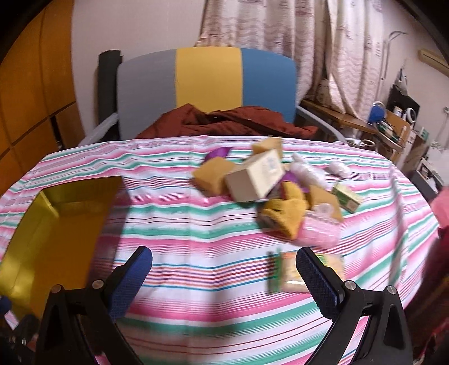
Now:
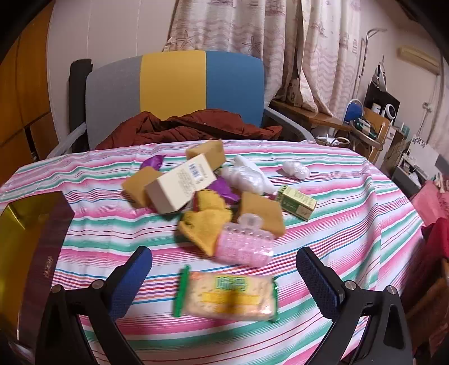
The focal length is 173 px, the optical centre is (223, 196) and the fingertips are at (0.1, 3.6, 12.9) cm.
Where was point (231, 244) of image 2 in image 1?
[313, 228]
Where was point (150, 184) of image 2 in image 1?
[233, 173]
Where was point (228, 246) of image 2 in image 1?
[311, 229]
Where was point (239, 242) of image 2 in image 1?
[318, 227]
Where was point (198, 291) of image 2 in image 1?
[292, 268]
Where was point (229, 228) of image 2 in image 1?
[310, 214]
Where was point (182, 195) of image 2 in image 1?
[265, 185]
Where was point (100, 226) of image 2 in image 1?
[171, 213]
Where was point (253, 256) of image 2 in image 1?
[328, 238]
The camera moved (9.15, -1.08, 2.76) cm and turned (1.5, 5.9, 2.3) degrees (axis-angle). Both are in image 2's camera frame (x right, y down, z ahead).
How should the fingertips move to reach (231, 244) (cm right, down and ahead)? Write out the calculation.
In image 1: (313, 228)
Lens distortion: too large to triangulate
Depth ~ 19.1 cm
Right of the camera ~ 1.0 cm
Down from the camera ~ 5.5 cm
From the fingertips = (right, down, depth) - fingertips = (1.0, 5.5, 19.1) - (0.1, 3.6, 12.9) = (0.9, 1.9, 6.2) cm
Between the fingers? no
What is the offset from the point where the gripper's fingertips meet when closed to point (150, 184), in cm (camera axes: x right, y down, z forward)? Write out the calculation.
In image 1: (233, 173)
Lens distortion: too large to triangulate
Depth ~ 22.8 cm
Right of the camera ~ -10.3 cm
Down from the camera ~ -1.6 cm
From the fingertips = (right, down, depth) - fingertips = (-10.3, -1.6, 22.8) - (0.1, 3.6, 12.9) = (-10.4, -5.2, 9.9) cm
Between the fingers? no
